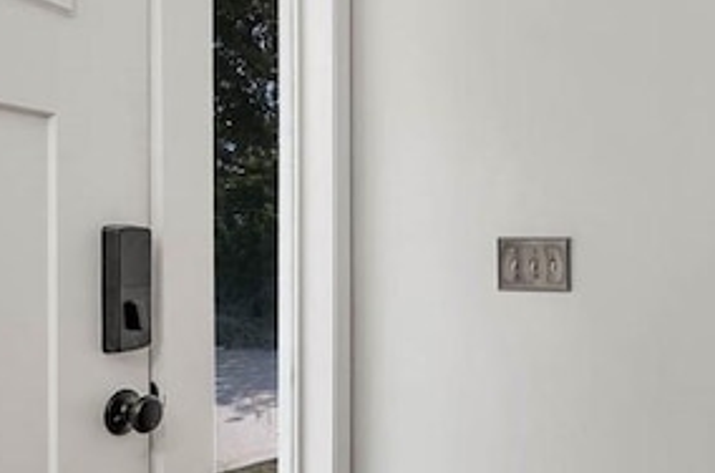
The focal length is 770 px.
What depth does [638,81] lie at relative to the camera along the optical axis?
1.47m

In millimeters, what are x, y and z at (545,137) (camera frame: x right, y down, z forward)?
(389, -202, 1546)

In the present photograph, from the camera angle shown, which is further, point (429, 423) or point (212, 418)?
point (429, 423)

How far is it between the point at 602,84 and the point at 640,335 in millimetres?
509

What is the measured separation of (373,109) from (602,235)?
1.89 feet

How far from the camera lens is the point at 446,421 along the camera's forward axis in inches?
64.2

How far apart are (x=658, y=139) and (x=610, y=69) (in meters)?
0.17

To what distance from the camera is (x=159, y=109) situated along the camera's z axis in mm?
1155

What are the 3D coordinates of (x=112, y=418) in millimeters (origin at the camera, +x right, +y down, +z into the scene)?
(-307, 238, 1043)

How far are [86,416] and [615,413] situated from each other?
97cm

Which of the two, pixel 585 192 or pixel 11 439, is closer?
pixel 11 439

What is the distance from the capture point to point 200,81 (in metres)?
1.24

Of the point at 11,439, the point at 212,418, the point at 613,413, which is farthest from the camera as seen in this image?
the point at 613,413

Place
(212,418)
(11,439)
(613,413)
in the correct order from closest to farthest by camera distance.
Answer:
(11,439) → (212,418) → (613,413)

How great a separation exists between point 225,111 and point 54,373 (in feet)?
2.10

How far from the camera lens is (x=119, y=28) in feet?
3.63

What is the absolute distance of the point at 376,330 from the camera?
171cm

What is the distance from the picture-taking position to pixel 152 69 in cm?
116

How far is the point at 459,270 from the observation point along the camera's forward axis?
1.62 metres

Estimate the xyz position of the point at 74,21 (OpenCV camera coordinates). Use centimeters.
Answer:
(-34, -26, 103)

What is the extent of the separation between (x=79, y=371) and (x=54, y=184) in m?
0.23

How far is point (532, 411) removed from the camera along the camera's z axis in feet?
5.07

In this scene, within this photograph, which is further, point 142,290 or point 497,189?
point 497,189
